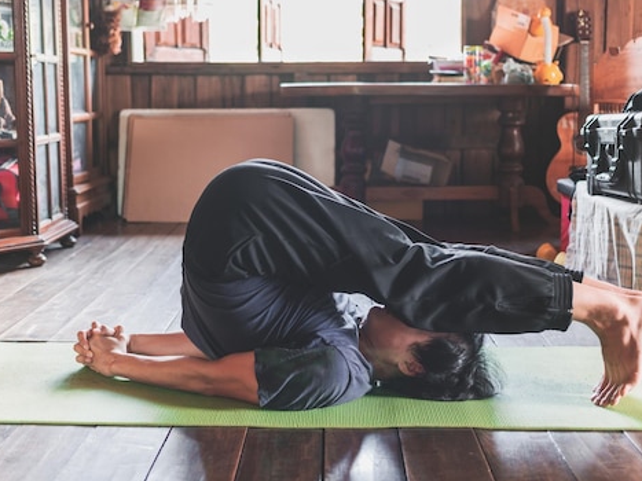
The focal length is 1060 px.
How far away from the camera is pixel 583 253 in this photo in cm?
351

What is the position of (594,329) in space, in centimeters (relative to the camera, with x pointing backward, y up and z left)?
(-216, -18, -56)

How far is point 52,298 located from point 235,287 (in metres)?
1.46

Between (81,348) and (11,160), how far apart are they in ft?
5.77

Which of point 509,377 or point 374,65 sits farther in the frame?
point 374,65

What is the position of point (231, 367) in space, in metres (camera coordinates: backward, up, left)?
(-2.18, -0.26, 0.18)

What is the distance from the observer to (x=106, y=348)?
244cm

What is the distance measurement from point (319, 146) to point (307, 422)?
137 inches

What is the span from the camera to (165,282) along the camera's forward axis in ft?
12.2

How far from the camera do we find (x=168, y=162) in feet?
17.8

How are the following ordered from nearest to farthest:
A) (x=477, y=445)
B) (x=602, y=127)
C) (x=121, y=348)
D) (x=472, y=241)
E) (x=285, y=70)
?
(x=477, y=445), (x=121, y=348), (x=602, y=127), (x=472, y=241), (x=285, y=70)

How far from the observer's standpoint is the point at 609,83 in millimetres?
4173

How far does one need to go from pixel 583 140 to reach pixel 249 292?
1.95 meters

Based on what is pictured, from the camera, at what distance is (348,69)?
5476 mm

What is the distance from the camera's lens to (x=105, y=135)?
5617 millimetres

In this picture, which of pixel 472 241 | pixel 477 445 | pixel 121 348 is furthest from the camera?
pixel 472 241

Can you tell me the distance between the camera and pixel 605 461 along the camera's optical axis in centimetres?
192

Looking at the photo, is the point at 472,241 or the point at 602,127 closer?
the point at 602,127

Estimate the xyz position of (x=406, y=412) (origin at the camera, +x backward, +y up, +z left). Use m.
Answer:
(-2.17, -0.35, -0.17)

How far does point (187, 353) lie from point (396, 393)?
508 millimetres

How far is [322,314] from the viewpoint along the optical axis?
7.32 feet

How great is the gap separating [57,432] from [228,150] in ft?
11.3
